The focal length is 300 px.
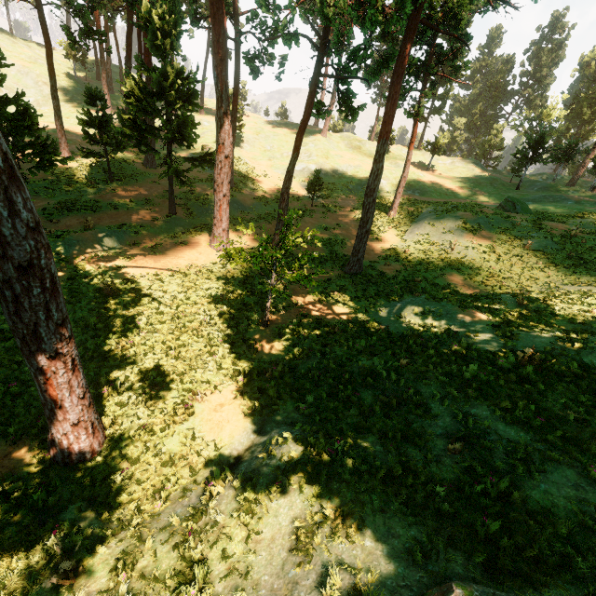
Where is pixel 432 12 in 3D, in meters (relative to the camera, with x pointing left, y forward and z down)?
(-8.80, 19.48, -18.66)

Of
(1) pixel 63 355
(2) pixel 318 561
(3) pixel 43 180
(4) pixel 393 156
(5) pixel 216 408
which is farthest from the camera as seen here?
(4) pixel 393 156

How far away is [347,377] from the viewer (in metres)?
10.1

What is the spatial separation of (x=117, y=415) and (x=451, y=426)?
31.4 ft

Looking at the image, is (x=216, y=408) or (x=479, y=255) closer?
(x=216, y=408)

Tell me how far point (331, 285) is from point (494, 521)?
13.0 metres

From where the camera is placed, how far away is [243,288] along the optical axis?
1609 cm

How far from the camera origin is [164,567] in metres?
5.52

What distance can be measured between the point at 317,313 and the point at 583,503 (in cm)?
1091

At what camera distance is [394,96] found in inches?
590

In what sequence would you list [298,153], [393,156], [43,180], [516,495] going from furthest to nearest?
[393,156], [43,180], [298,153], [516,495]

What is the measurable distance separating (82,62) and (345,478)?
224 feet

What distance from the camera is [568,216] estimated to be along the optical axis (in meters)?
26.8

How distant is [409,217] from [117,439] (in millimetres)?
28744

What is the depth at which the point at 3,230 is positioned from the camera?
489 cm

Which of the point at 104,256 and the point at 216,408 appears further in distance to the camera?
the point at 104,256

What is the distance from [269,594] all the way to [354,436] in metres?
3.98

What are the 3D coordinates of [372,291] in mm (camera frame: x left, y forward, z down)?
(-4222, 16781, -341)

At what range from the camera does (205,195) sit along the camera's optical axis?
80.7ft

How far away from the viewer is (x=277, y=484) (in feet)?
21.5

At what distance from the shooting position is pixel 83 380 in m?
7.25

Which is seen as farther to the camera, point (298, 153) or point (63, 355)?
point (298, 153)

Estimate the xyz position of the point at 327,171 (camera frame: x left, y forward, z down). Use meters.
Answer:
(-3.80, 38.62, -16.36)
